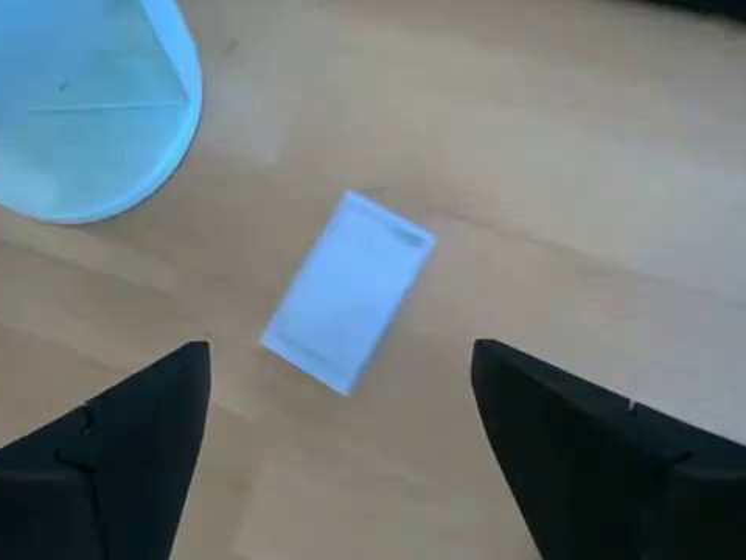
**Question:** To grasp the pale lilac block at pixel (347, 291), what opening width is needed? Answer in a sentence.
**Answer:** To fit around the pale lilac block at pixel (347, 291), the fingers should spread 36 mm.

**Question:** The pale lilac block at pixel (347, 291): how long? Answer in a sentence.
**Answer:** In real life, the pale lilac block at pixel (347, 291) is about 63 mm long.

